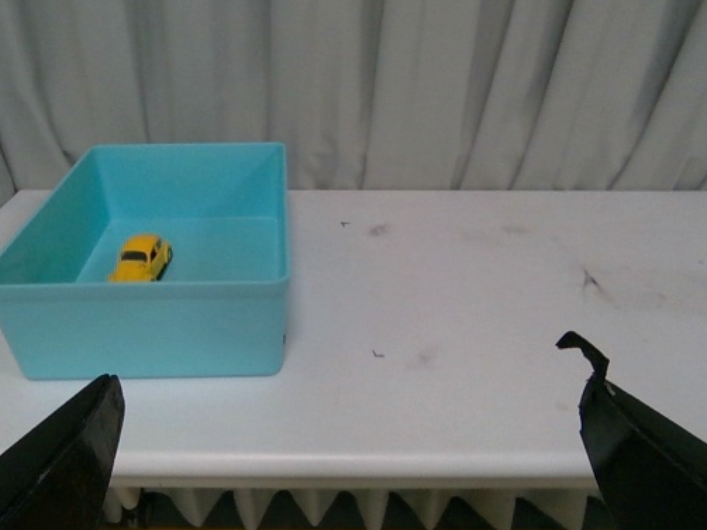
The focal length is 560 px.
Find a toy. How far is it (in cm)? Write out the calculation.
Location: (144, 258)
Edges: (119, 257), (171, 257)
Apparent size = 171 - 119 = 52 px
Real size ~ 5.7 cm
Distance from the camera = focal length * real size / apparent size = 560 * 5.7 / 52 = 61.4 cm
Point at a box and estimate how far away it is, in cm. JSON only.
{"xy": [213, 333], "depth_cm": 45.0}
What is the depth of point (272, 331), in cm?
44.9
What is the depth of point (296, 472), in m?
0.403
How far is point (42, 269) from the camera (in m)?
0.522
